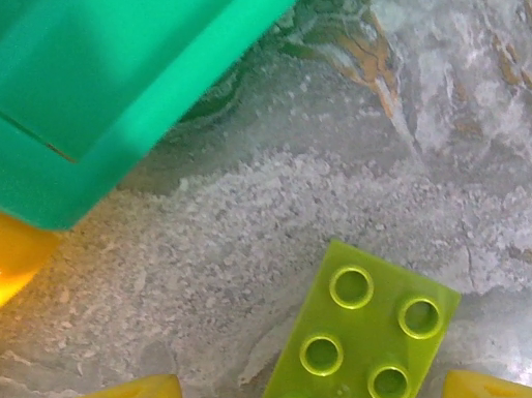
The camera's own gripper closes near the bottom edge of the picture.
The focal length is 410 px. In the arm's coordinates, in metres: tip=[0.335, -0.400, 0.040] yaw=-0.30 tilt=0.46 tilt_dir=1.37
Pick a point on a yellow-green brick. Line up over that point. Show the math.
Yellow-green brick: at (352, 381)
Going straight down, the gripper lands at: (309, 391)
Gap right in the image ≈ 0.010 m
Gap up in the image ≈ 0.002 m
Image right, in the arm's axes = (cos(yaw), sin(yaw)) = (cos(-0.30), sin(-0.30)) = (0.955, -0.296)
Image up, in the arm's axes = (-sin(yaw), cos(yaw)) = (0.296, 0.955)
Move = gap right × image right + gap up × image up = 0.010 × (0.955, -0.296) + 0.002 × (0.296, 0.955) = (0.010, -0.001) m
New position = tip + move = (0.335, -0.400) + (0.010, -0.001) = (0.345, -0.401) m
Length of the move = √(0.010² + (-0.001)²) = 0.010 m
Lined up to begin with (within 0.02 m)? 0.010 < 0.02, so yes
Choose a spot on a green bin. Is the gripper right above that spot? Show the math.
Green bin: at (81, 87)
Going straight down, the gripper lands at: (309, 391)
Gap right in the image ≈ -0.038 m
Gap up in the image ≈ 0.062 m
Image right, in the arm's axes = (cos(yaw), sin(yaw)) = (cos(-0.30), sin(-0.30)) = (0.955, -0.296)
Image up, in the arm's axes = (-sin(yaw), cos(yaw)) = (0.296, 0.955)
Move = gap right × image right + gap up × image up = -0.038 × (0.955, -0.296) + 0.062 × (0.296, 0.955) = (-0.018, 0.070) m
New position = tip + move = (0.335, -0.400) + (-0.018, 0.070) = (0.317, -0.330) m
Length of the move = √((-0.018)² + 0.070²) = 0.072 m
Lined up (within 0.02 m)? 0.072 ≥ 0.02, so no
